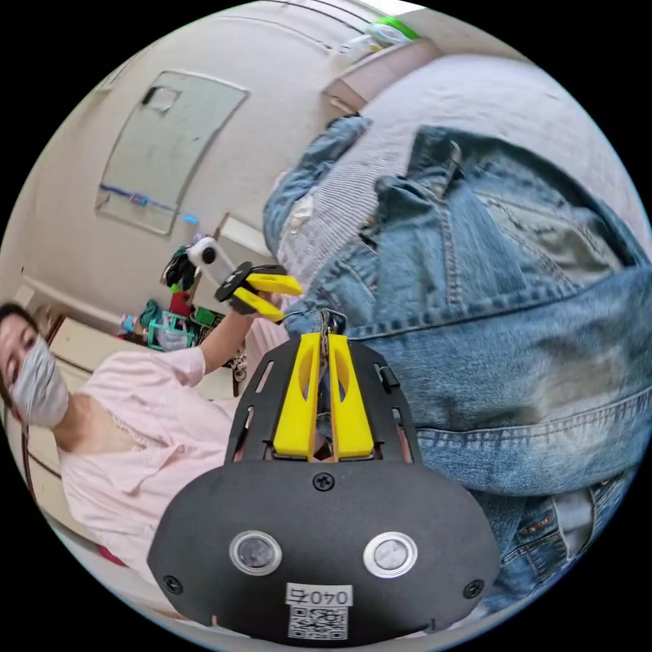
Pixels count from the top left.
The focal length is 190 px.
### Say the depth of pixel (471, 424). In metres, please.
Close to 0.110 m.

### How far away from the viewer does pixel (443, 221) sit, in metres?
About 0.170 m from the camera.

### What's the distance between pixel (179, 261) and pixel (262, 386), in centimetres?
approx 145.0 cm

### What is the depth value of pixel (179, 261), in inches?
It's about 40.0 in away.

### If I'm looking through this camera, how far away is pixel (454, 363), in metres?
Looks like 0.128 m.

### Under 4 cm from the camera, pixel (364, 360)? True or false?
false

